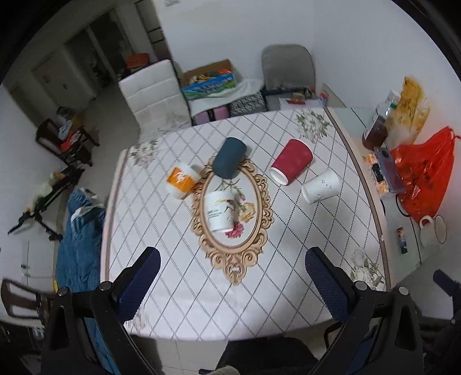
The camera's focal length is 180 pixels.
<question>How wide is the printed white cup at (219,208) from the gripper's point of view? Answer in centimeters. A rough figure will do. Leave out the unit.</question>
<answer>7</answer>
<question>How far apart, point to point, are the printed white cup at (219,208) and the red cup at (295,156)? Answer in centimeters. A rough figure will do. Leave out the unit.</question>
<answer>23</answer>
